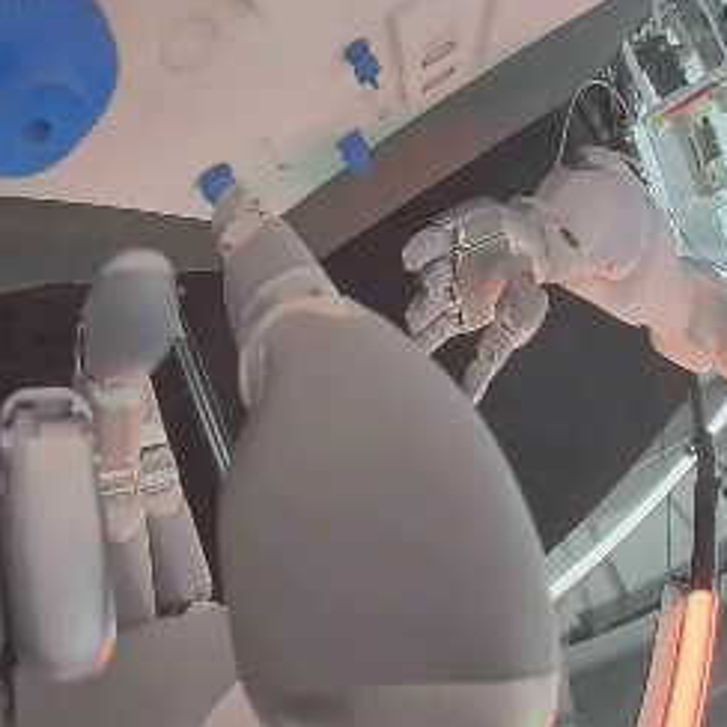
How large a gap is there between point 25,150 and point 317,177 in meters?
0.28

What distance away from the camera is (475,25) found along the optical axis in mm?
222

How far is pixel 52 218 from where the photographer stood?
0.15 m

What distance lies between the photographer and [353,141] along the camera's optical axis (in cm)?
29.3

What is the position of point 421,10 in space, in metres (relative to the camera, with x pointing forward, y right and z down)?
(0.176, 0.039, -0.138)

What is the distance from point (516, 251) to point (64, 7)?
35.3 centimetres

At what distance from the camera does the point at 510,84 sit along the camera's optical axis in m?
0.41

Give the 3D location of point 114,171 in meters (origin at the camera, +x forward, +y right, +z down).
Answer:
(0.153, -0.111, -0.075)

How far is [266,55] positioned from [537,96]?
50.2 centimetres

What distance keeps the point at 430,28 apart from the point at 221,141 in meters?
0.13

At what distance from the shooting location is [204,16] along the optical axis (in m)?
0.11

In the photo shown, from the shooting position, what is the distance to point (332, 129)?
0.27 metres

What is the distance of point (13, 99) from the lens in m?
0.06

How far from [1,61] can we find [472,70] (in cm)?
31.6

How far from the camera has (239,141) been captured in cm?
20.7

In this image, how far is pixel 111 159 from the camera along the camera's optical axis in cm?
14.4

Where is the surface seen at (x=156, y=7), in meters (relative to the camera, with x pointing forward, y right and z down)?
(0.095, -0.057, -0.092)

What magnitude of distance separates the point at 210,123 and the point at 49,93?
109mm
